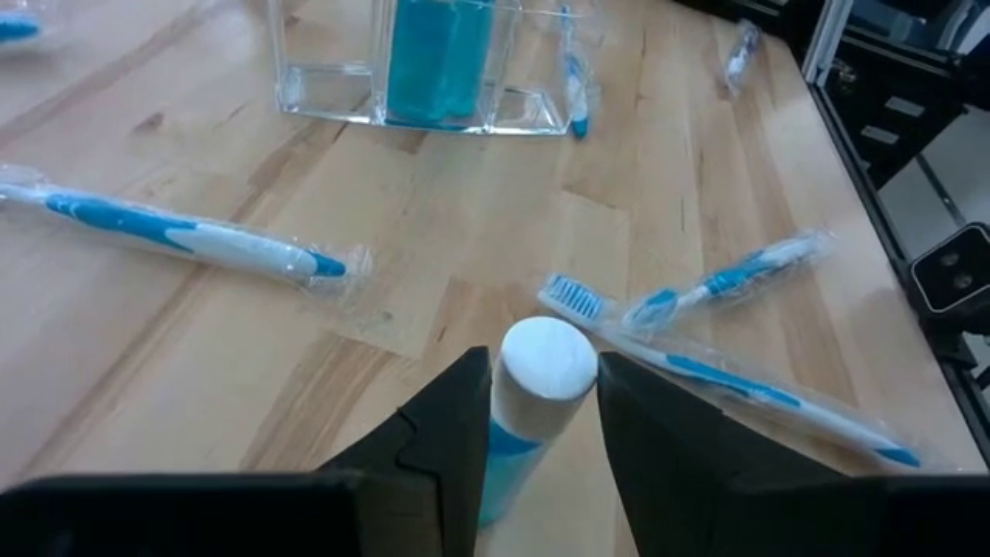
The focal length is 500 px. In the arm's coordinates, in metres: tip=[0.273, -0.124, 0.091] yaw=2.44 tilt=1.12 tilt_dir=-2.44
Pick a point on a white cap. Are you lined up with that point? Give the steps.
White cap: at (545, 359)
Where the gripper would land if it went straight down: (545, 370)
Error right in the image ≈ -0.002 m
Error up in the image ≈ 0.001 m
Image right, in the arm's axes = (cos(yaw), sin(yaw)) = (cos(2.44), sin(2.44)) = (-0.764, 0.645)
Image up, in the arm's axes = (-sin(yaw), cos(yaw)) = (-0.645, -0.764)
Move = error right · image right + error up · image up = -0.002 · (-0.764, 0.645) + 0.001 · (-0.645, -0.764) = (0.001, -0.002) m
Goal = tip + move = (0.273, -0.124) + (0.001, -0.002) = (0.274, -0.126) m
Distance to move = √(0.001² + (-0.002)²) = 0.002 m
Lined up (within 0.02 m)? 0.002 < 0.02, so yes
